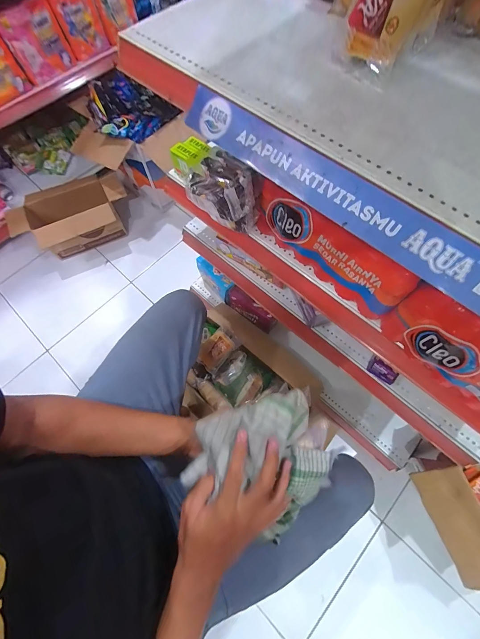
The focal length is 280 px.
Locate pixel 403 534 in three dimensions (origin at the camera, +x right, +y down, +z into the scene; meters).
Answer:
(0.478, 0.630, 0.821)

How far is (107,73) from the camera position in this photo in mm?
1081

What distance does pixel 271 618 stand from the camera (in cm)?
77.3

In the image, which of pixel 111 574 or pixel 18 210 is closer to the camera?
pixel 111 574

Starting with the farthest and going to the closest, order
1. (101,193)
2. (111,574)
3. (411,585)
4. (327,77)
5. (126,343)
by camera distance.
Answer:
(101,193) → (411,585) → (126,343) → (327,77) → (111,574)

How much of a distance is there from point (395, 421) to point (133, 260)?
1.161 m

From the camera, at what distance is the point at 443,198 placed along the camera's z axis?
0.285 meters

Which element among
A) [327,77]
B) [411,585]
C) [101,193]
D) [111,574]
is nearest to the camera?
[111,574]

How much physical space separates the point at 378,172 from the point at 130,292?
1.064m

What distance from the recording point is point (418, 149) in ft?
1.012

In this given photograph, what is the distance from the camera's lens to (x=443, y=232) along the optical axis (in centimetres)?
28.1

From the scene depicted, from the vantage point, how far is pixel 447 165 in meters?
0.301

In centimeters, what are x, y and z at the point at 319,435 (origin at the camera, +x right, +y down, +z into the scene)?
(10.7, 15.7, 38.1)

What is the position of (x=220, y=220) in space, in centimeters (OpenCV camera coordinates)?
(-3.9, -19.8, 56.0)

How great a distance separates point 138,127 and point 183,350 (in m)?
0.903

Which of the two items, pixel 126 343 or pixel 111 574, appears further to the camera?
pixel 126 343

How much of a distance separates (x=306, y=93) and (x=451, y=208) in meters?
0.227

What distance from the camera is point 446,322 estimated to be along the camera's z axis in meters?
0.370

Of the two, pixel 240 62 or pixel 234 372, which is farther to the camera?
pixel 234 372

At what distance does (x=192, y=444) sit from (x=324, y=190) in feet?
1.237

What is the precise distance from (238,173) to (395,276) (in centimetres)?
29.6

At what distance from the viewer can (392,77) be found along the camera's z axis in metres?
0.354

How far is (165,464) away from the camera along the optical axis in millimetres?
455
